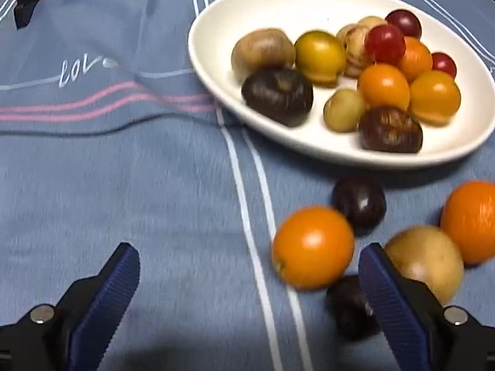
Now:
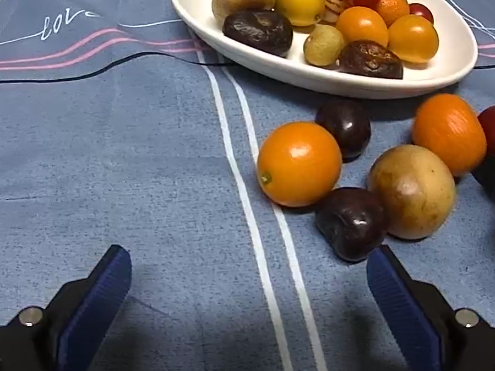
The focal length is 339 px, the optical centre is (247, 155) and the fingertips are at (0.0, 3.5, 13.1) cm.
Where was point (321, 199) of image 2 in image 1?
[332, 283]
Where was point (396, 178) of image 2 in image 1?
[405, 264]
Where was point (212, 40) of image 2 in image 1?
[230, 107]
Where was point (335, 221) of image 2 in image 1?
[344, 308]
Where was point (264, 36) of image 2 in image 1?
[283, 102]
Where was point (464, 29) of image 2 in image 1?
[487, 80]
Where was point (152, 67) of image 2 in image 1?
[170, 131]
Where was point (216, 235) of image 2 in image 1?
[231, 312]
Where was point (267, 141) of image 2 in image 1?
[282, 228]
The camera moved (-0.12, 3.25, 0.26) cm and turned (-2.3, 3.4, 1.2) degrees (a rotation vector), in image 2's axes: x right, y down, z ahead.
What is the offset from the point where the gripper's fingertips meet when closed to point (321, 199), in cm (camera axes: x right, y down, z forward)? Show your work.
In image 1: (332, 283)
Lens distortion: too large to triangulate
Estimated depth ~ 14.2 cm
Right of the camera = (x - centre x) * depth / focal length = (321 - 247) * 14.2 / 339 = 3.1 cm
Down from the camera = (y - centre y) * depth / focal length = (199 - 155) * 14.2 / 339 = 1.8 cm
From the fingertips = (right, down, depth) - fingertips = (3.1, 1.8, 14.2) - (0.0, 3.5, 13.1) = (3.1, -1.7, 1.1) cm
Between the fingers? maybe
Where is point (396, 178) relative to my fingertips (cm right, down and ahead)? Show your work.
In image 1: (405, 264)
Lens distortion: too large to triangulate
Estimated depth ~ 13.7 cm
Right of the camera ~ 6.5 cm
Down from the camera ~ 1.0 cm
From the fingertips = (right, down, depth) - fingertips = (6.5, 1.0, 13.7) - (0.0, 3.5, 13.1) = (6.5, -2.5, 0.6) cm
Between the fingers? no
